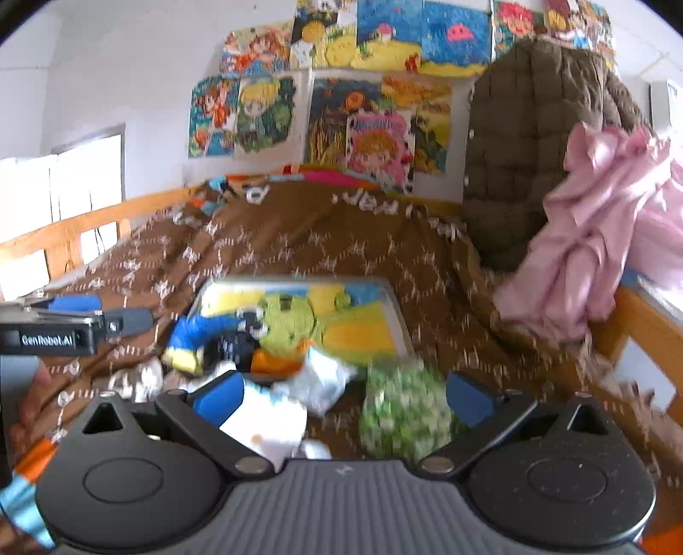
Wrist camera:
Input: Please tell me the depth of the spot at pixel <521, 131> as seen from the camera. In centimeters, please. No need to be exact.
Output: 59 cm.
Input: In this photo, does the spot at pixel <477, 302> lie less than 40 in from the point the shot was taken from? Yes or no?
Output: Yes.
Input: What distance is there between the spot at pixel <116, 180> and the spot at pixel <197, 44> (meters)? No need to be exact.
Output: 0.85 m.
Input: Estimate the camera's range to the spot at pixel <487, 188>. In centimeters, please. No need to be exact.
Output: 73 cm.
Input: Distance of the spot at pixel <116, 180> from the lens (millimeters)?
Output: 1311 mm.
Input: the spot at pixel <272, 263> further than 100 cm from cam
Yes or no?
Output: No.
